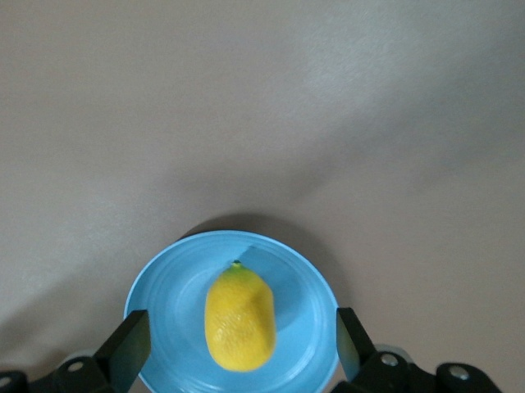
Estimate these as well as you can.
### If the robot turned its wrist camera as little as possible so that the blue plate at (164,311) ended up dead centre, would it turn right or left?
Left.

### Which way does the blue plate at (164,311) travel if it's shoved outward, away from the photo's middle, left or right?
Left.

